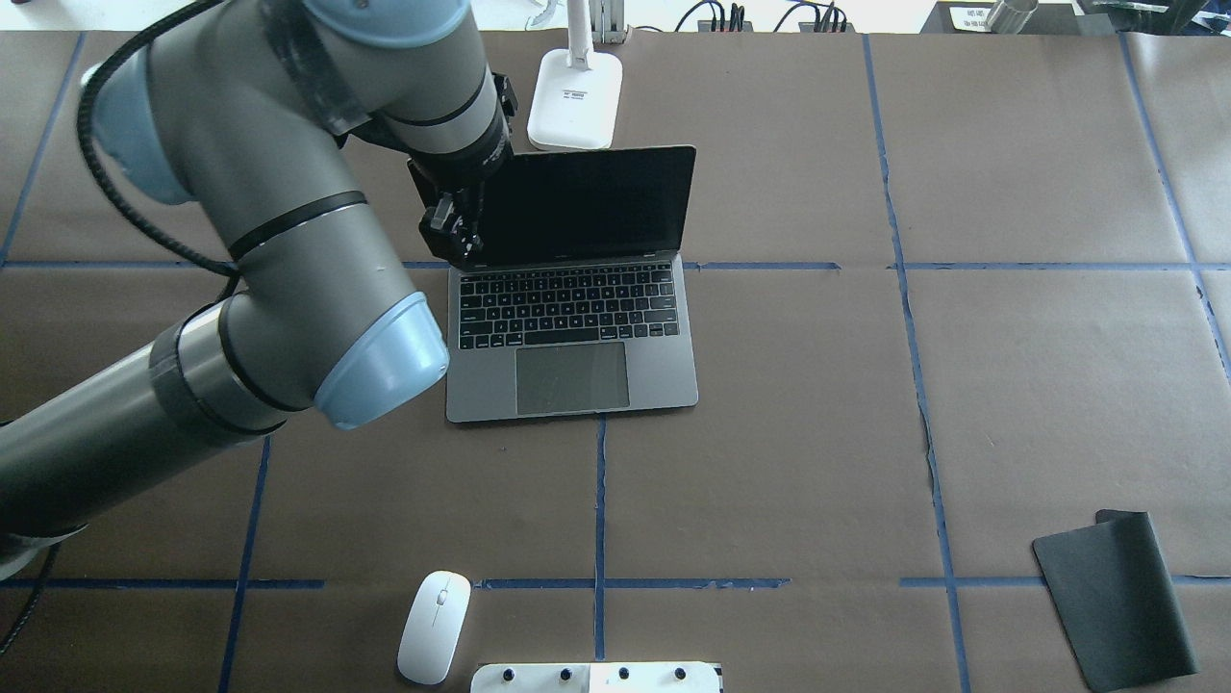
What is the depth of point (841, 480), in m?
0.799
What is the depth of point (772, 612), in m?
0.749
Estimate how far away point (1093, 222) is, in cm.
93.0
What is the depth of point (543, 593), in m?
0.754
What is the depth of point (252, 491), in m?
0.789
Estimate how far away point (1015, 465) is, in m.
0.809
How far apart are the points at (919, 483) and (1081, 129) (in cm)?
60.3
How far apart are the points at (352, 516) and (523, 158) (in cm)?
54.5
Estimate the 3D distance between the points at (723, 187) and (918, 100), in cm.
33.2
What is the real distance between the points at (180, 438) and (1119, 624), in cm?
91.7
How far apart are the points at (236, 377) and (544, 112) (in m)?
0.708
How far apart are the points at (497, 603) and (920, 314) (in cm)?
63.4
